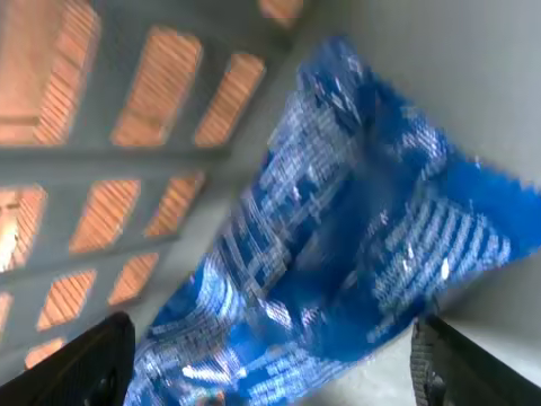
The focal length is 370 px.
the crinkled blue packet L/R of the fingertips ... right
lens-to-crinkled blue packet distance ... 4in
